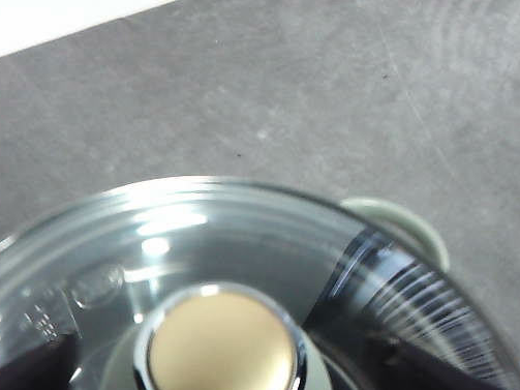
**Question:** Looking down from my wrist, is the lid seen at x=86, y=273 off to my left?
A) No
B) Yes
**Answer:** B

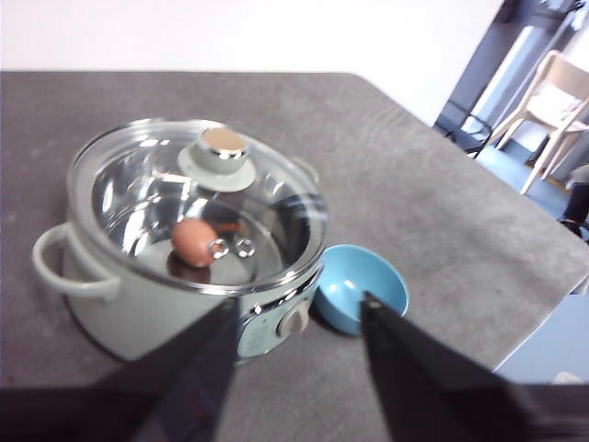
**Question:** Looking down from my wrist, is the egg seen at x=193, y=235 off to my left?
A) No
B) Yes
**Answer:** B

